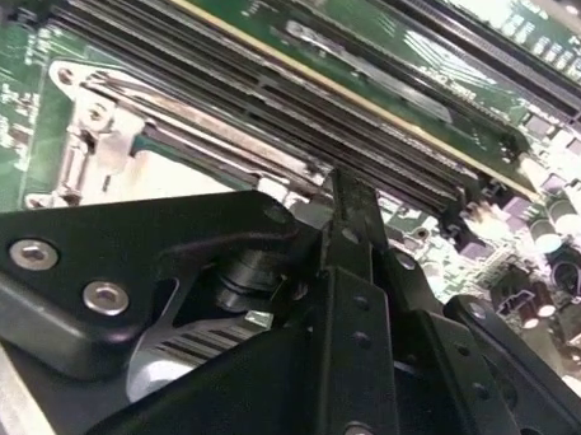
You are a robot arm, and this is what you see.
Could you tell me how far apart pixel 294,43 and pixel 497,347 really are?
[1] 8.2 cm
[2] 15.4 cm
1
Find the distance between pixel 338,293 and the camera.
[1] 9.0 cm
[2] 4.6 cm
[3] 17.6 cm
1
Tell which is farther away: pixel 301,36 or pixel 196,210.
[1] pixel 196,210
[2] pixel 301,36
2
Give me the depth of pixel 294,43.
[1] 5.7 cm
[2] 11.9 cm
2
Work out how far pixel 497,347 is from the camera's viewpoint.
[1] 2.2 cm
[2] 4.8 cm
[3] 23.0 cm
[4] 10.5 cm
4
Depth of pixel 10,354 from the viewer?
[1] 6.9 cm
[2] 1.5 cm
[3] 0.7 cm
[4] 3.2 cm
1
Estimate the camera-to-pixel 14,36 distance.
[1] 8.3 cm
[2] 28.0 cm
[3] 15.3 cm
3
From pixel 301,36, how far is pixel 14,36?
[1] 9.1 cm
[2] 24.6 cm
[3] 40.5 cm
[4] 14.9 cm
1
